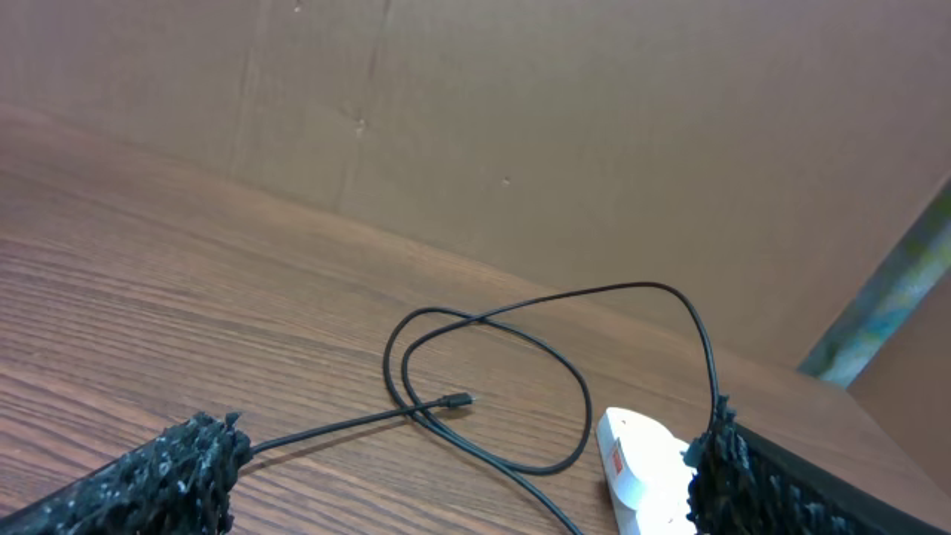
- Per the end effector's camera, does it need to go up or down to point at the white adapter at pixel <648, 474>?
= down
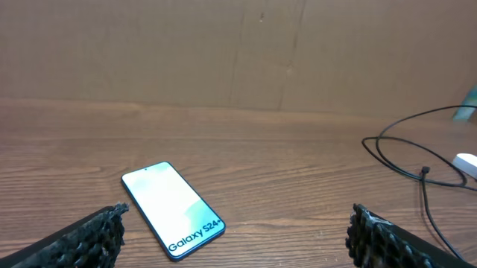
- Per the end effector's camera, does it need to go up or down to point at the phone at pixel <186, 224>?
= down
